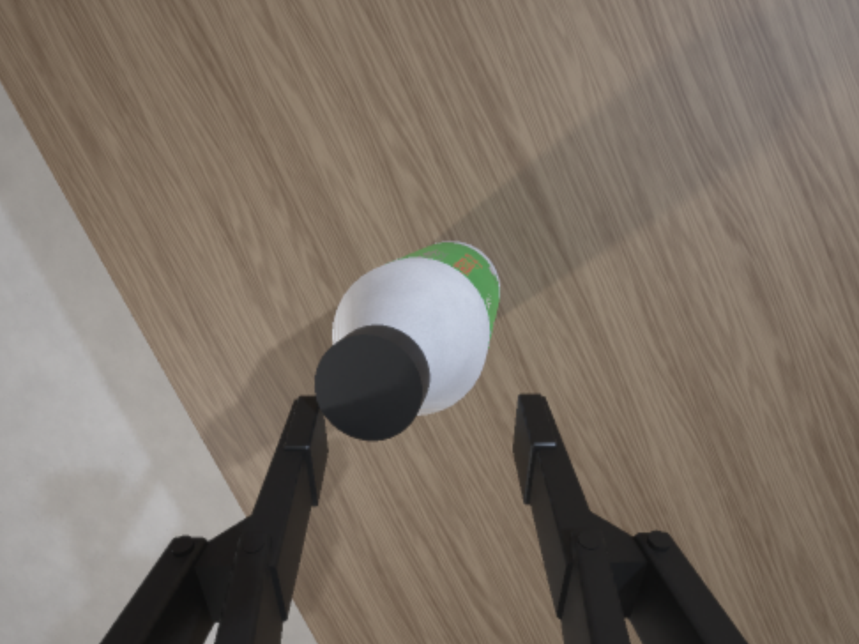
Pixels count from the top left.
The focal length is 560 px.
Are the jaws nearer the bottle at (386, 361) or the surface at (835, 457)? I'd say the bottle at (386, 361).
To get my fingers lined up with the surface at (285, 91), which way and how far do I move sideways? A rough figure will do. Roughly 3 inches left.
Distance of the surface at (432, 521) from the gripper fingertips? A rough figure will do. It's 8 inches.
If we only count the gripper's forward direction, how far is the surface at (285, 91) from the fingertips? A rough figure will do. 8 inches in the pointing direction.
